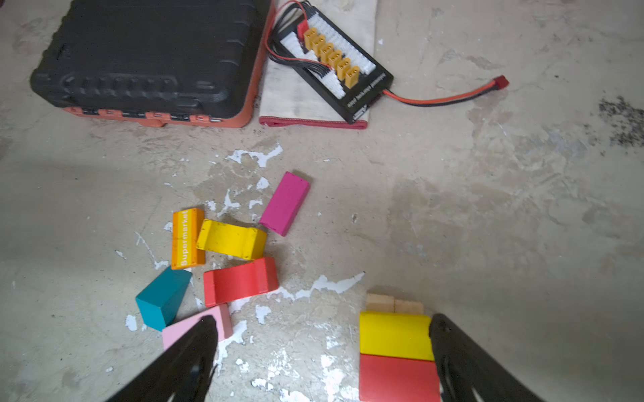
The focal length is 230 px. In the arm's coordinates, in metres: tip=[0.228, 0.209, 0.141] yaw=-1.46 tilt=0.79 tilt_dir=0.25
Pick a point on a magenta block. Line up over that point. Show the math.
Magenta block: pixel (282, 207)
Going straight down, the gripper lands at: (337, 300)
Error right in the image ≈ -0.054 m
Error up in the image ≈ 0.086 m
Image right, in the arm's axes = (cos(yaw), sin(yaw)) = (cos(-1.46), sin(-1.46)) = (0.111, -0.994)
Image up, in the arm's axes = (-sin(yaw), cos(yaw)) = (0.994, 0.111)
Move = error right × image right + error up × image up = -0.054 × (0.111, -0.994) + 0.086 × (0.994, 0.111) = (0.079, 0.063) m
Goal = tip + move = (0.228, 0.209) + (0.079, 0.063) = (0.307, 0.272) m
Length of the move = √(0.079² + 0.063²) = 0.101 m
Lined up before moving (within 0.02 m)? 0.101 ≥ 0.02, so no
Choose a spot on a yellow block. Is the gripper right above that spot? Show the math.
Yellow block: pixel (394, 335)
Going straight down, the gripper lands at: (337, 300)
Error right in the image ≈ 0.046 m
Error up in the image ≈ -0.021 m
Image right, in the arm's axes = (cos(yaw), sin(yaw)) = (cos(-1.46), sin(-1.46)) = (0.111, -0.994)
Image up, in the arm's axes = (-sin(yaw), cos(yaw)) = (0.994, 0.111)
Move = error right × image right + error up × image up = 0.046 × (0.111, -0.994) + (-0.021) × (0.994, 0.111) = (-0.016, -0.048) m
Goal = tip + move = (0.228, 0.209) + (-0.016, -0.048) = (0.212, 0.161) m
Length of the move = √((-0.016)² + (-0.048)²) = 0.051 m
Lined up (within 0.02 m)? 0.051 ≥ 0.02, so no
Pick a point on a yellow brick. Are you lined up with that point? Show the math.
Yellow brick: pixel (189, 257)
Going straight down, the gripper lands at: (337, 300)
Error right in the image ≈ -0.153 m
Error up in the image ≈ 0.039 m
Image right, in the arm's axes = (cos(yaw), sin(yaw)) = (cos(-1.46), sin(-1.46)) = (0.111, -0.994)
Image up, in the arm's axes = (-sin(yaw), cos(yaw)) = (0.994, 0.111)
Move = error right × image right + error up × image up = -0.153 × (0.111, -0.994) + 0.039 × (0.994, 0.111) = (0.022, 0.156) m
Goal = tip + move = (0.228, 0.209) + (0.022, 0.156) = (0.250, 0.365) m
Length of the move = √(0.022² + 0.156²) = 0.158 m
Lined up (within 0.02 m)? 0.158 ≥ 0.02, so no
